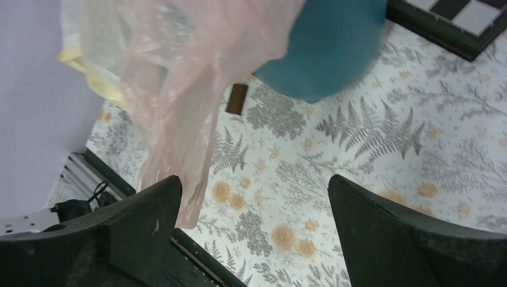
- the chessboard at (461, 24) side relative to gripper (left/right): right
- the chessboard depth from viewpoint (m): 0.334
